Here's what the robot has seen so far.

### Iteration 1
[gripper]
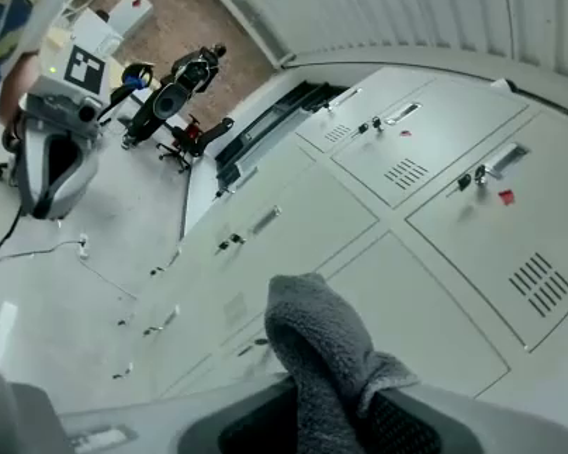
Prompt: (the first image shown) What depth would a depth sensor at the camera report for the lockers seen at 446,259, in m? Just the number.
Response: 0.237


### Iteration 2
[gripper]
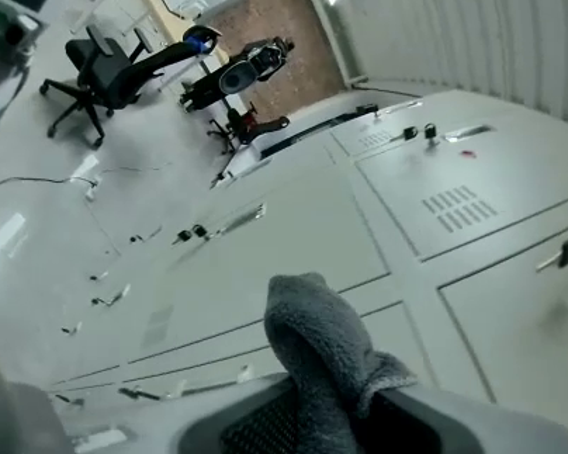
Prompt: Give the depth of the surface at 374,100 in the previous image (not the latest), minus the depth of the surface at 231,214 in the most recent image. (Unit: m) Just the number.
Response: 0.127

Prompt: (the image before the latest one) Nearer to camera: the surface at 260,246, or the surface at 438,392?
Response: surface at 438,392

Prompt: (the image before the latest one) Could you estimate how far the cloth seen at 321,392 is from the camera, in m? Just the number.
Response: 0.071

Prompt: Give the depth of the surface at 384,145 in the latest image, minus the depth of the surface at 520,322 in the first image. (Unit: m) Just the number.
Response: 0.250

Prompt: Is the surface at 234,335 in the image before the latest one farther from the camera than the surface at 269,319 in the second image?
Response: yes

